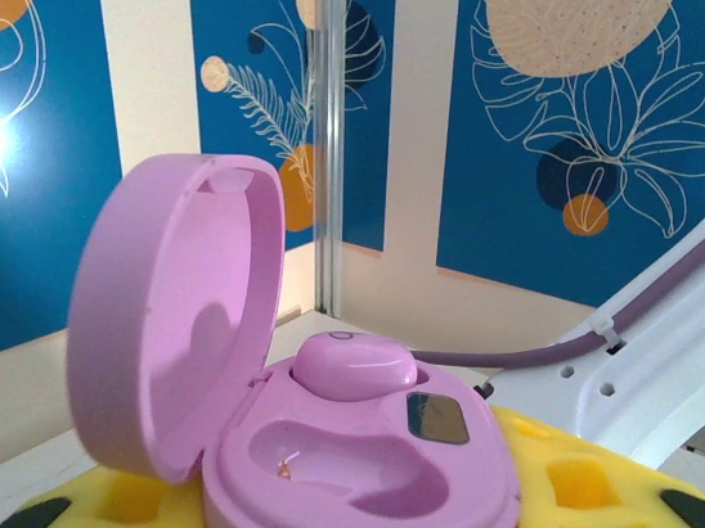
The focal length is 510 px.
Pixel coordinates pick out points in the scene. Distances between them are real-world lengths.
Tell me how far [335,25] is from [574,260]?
1.817ft

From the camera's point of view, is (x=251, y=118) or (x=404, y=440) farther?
(x=251, y=118)

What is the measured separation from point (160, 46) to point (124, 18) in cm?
5.5

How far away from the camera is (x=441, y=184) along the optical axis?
0.838 metres

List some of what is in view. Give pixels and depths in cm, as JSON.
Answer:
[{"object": "open lilac-pink charging case", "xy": [355, 472], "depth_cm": 6.8}]

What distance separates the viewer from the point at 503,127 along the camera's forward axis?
752 mm

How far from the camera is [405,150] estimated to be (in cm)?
86.3

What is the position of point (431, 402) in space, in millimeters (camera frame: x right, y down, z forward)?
(13, 22, 80)

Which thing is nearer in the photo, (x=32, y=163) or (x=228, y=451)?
(x=228, y=451)

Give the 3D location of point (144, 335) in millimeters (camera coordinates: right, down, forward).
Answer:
(-20, 7, 50)

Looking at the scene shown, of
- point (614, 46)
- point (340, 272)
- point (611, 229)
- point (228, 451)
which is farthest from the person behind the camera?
point (340, 272)

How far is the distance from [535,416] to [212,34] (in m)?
0.690

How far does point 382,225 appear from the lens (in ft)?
3.066

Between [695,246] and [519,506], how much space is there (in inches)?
8.28

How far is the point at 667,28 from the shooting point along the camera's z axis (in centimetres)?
60.2

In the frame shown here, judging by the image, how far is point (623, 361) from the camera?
0.205 metres

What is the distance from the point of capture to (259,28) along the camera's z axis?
77.0cm

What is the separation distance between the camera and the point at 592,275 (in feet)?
2.388
